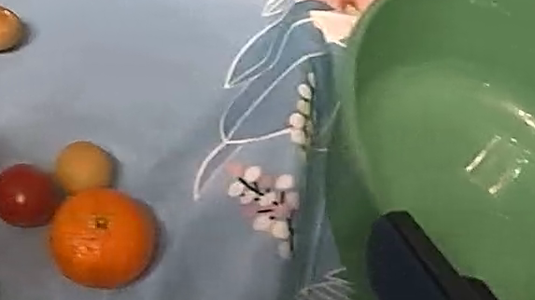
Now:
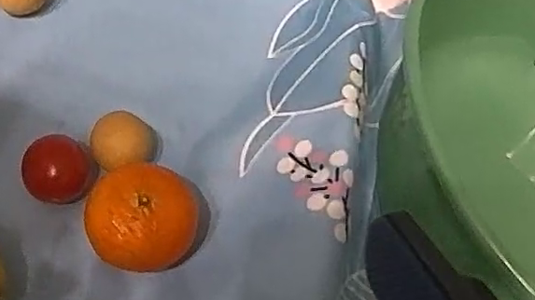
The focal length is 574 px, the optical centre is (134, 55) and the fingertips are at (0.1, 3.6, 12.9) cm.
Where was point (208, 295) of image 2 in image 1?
out of view
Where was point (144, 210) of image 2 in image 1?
[101, 231]
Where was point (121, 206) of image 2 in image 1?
[81, 227]
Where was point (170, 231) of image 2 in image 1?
[125, 250]
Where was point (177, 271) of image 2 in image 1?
[134, 287]
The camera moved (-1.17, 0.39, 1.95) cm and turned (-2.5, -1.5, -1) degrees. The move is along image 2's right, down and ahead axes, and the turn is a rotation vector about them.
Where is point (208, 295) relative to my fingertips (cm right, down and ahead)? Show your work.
Match in image 1: out of view, so can't triangulate
Depth by eye ≈ 19.7 cm
Right of the camera ≈ 2.7 cm
Down from the camera ≈ 8.8 cm
From the fingertips = (right, down, depth) - fingertips = (2.7, 8.8, 19.7) - (0.1, 3.6, 12.9) = (2.6, 5.2, 6.8) cm
Would the fingertips close on that exact spot? no
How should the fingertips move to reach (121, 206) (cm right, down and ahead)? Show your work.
Match in image 1: (81, 227)
Lens distortion: too large to triangulate
Depth by eye ≈ 19.7 cm
Right of the camera = (x - centre x) * depth / focal length = (121 - 134) * 19.7 / 574 = -0.4 cm
Down from the camera = (y - centre y) * depth / focal length = (206 - 55) * 19.7 / 574 = 5.2 cm
From the fingertips = (right, down, depth) - fingertips = (-0.4, 5.2, 19.7) - (0.1, 3.6, 12.9) = (-0.5, 1.6, 6.8) cm
Would the fingertips close on that exact spot? no
